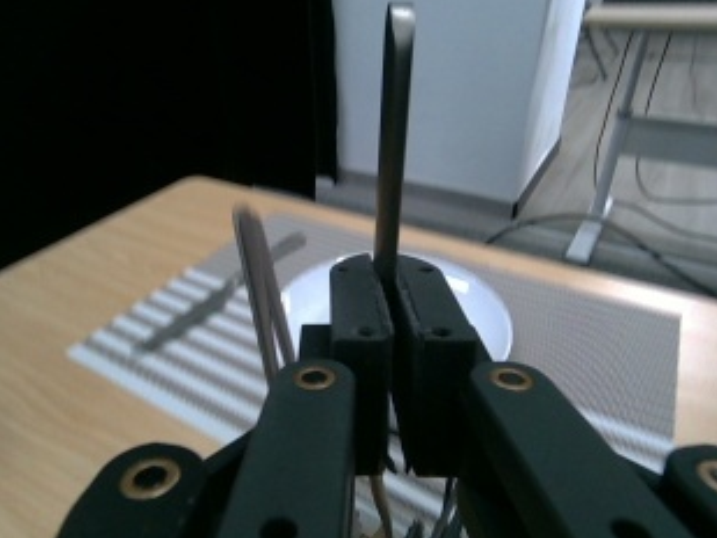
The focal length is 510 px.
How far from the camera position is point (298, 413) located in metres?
0.063

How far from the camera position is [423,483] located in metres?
0.319

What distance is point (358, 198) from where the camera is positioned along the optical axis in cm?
219.8

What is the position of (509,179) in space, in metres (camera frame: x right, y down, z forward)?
(0.552, -0.329, 1.877)

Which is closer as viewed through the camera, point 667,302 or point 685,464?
point 685,464

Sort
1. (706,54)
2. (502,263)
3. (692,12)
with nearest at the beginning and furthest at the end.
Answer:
(502,263) → (692,12) → (706,54)

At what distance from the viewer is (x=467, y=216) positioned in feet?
6.604

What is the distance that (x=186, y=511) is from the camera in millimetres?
51

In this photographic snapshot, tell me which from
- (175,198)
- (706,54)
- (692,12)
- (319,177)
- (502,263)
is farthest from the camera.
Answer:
(706,54)

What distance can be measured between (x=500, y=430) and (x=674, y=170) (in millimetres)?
2634

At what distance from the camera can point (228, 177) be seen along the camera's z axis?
1569 millimetres

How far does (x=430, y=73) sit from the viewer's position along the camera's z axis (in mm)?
1834

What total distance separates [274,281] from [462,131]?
178.8cm

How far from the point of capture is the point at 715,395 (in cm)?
37.7

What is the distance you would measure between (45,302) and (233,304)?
0.191 m

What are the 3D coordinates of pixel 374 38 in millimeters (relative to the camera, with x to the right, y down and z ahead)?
(59, -866, 1889)

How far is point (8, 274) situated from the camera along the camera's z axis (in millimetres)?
527

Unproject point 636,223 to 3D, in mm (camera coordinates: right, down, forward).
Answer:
(1017, -166, 1880)

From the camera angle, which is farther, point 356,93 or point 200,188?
point 356,93

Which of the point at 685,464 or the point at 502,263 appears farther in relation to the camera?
the point at 502,263

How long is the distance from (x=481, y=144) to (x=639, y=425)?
163.7 cm

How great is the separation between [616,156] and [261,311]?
1.899 m

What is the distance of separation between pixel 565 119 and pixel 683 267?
4.989ft
